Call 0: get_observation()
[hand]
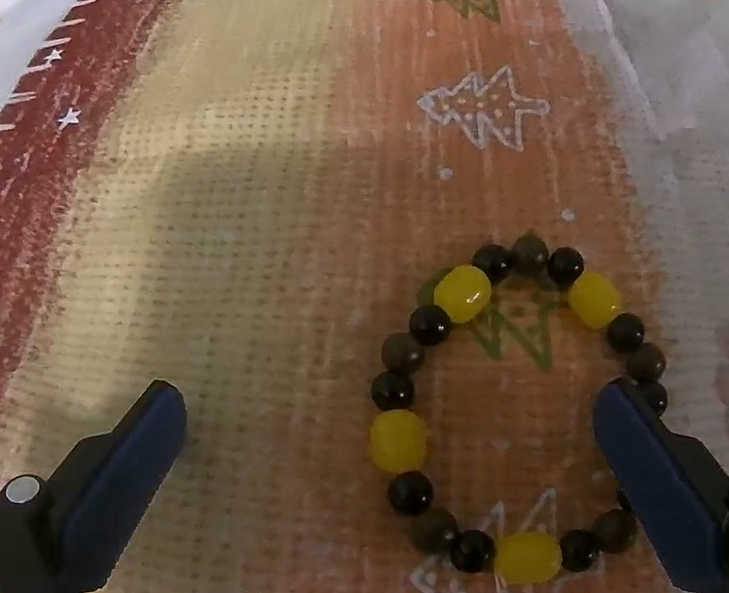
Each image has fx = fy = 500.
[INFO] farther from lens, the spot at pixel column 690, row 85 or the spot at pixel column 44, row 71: the spot at pixel column 44, row 71
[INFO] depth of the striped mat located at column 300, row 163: 15.0 cm
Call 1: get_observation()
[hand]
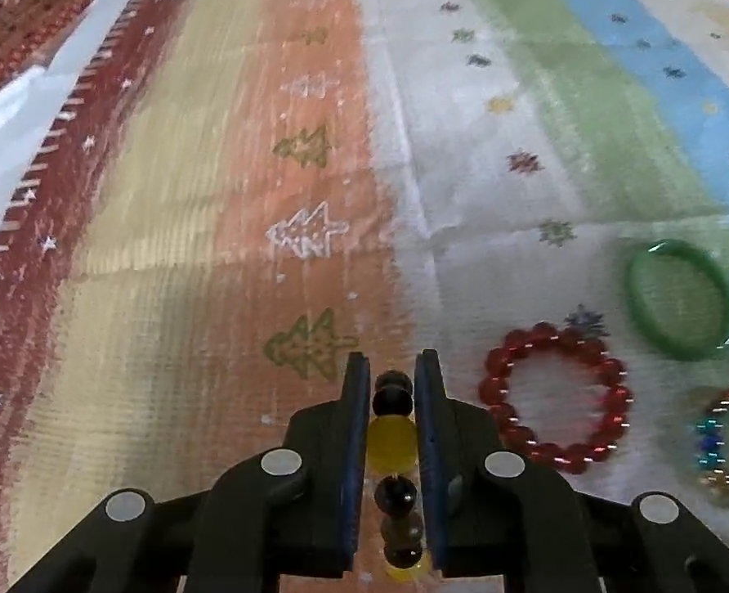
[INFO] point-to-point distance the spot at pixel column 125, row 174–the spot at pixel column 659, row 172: 36.0 cm
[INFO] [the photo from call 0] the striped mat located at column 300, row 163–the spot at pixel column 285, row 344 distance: 5.8 cm
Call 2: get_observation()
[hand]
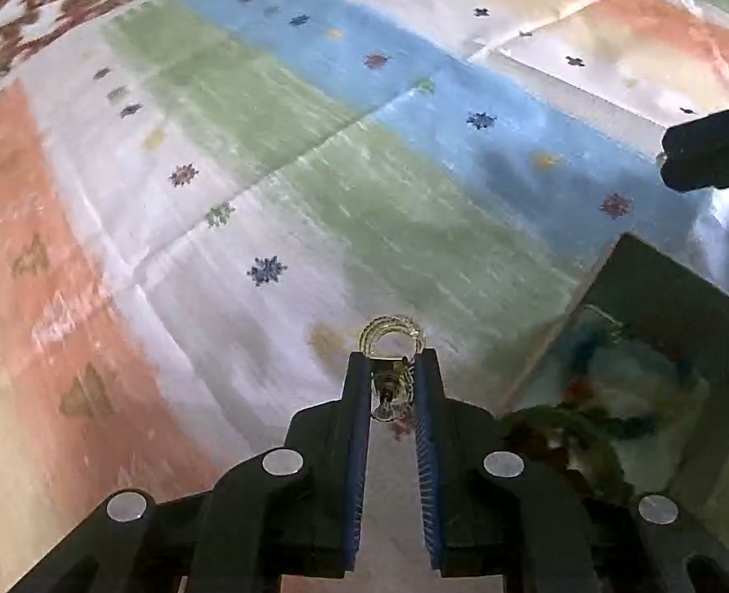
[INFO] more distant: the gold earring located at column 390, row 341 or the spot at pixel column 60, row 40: the spot at pixel column 60, row 40
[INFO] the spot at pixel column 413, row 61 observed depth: 39.9 cm
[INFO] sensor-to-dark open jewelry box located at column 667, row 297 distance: 20.5 cm
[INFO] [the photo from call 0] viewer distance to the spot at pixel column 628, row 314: 11.4 cm
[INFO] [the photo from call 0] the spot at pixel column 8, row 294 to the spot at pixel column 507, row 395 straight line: 15.7 cm
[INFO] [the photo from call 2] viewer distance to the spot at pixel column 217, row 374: 26.4 cm
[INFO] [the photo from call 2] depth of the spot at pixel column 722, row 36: 41.3 cm
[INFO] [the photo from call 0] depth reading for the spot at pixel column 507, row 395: 11.5 cm
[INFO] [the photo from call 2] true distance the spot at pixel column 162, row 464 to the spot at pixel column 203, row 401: 4.1 cm
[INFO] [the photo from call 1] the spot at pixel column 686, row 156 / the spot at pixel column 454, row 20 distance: 24.2 cm
